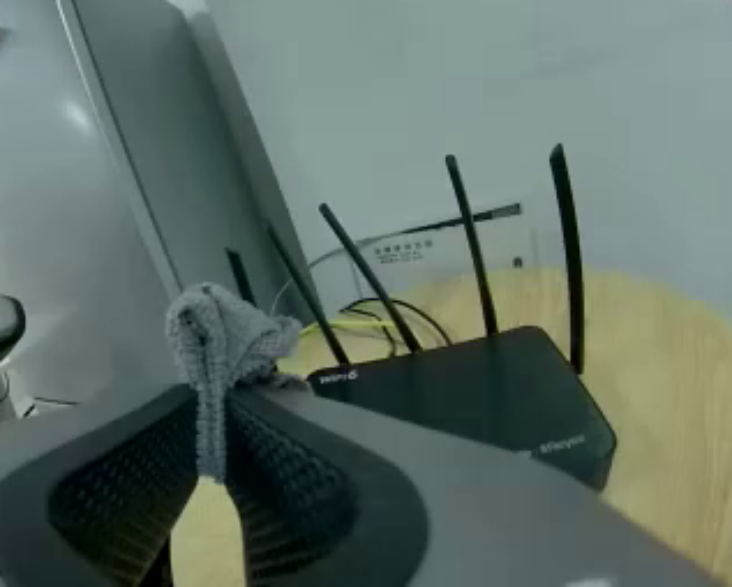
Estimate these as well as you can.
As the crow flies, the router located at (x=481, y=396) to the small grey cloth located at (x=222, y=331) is 24.7cm.
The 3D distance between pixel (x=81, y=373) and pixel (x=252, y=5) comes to 71.4cm.
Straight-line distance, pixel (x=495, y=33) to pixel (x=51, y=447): 59.9cm.
